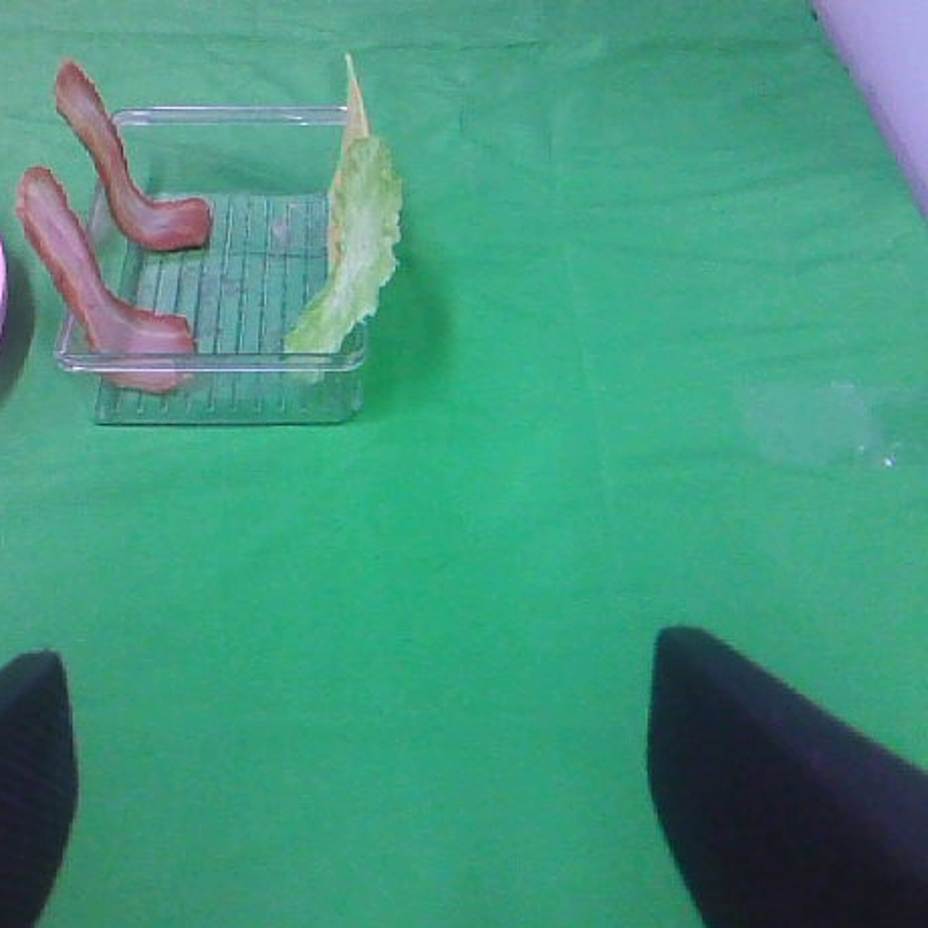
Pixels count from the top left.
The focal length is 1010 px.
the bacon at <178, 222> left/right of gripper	Left.
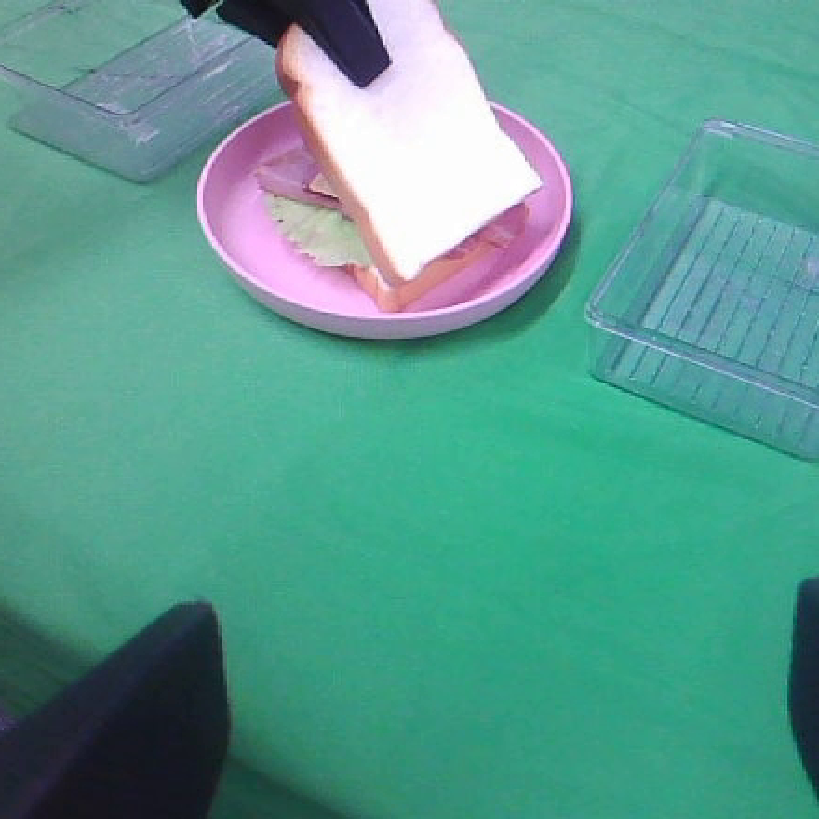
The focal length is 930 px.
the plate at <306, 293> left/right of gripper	Left.
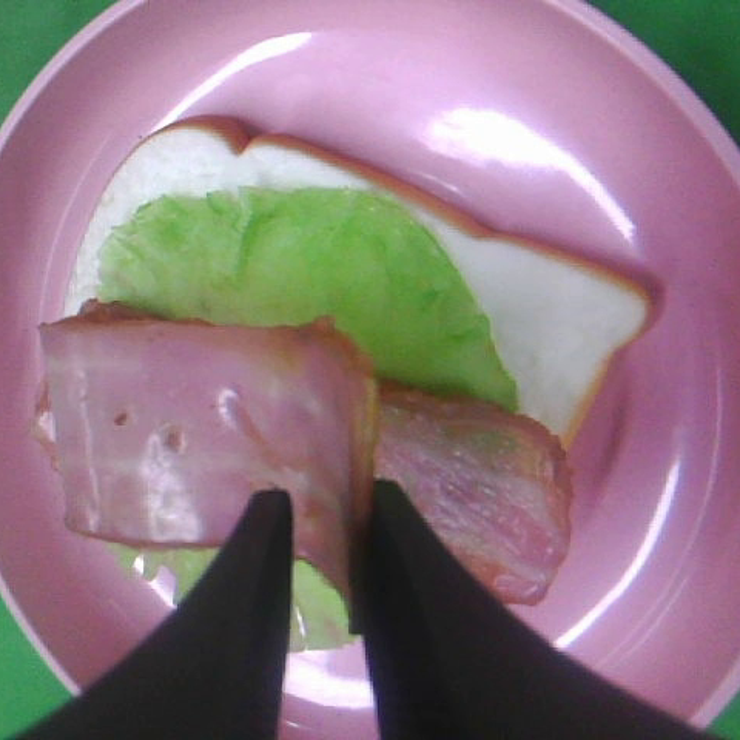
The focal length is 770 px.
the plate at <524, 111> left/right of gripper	Right.
